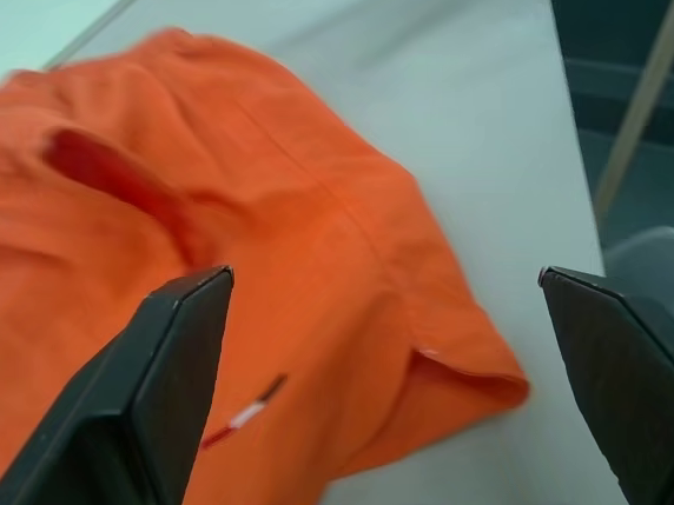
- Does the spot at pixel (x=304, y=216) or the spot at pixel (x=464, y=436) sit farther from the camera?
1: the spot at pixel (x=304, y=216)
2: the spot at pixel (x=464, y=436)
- 1: the spot at pixel (x=304, y=216)
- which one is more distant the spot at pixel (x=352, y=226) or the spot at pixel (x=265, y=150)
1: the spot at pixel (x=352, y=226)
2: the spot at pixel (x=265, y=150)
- 2: the spot at pixel (x=265, y=150)
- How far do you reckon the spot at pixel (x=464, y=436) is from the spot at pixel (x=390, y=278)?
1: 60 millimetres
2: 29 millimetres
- 1: 60 millimetres
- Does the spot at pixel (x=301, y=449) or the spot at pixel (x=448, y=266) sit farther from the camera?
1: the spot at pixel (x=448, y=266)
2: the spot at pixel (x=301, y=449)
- 1: the spot at pixel (x=448, y=266)
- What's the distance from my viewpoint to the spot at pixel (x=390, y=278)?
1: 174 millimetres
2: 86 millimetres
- 1: 174 millimetres
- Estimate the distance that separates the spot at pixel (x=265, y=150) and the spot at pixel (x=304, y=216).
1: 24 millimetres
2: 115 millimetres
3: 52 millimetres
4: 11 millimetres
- 3: 52 millimetres
